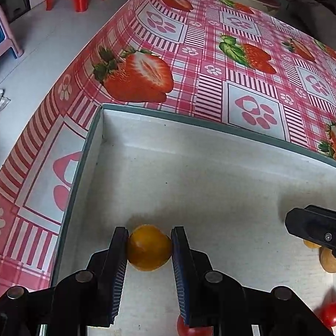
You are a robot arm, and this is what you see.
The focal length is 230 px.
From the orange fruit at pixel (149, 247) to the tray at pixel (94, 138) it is 2.7 inches.
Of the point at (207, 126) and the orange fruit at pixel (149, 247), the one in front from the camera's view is the orange fruit at pixel (149, 247).
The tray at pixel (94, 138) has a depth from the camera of 5.0 inches.
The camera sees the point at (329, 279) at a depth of 5.4 inches.
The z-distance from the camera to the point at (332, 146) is 8.7 inches.
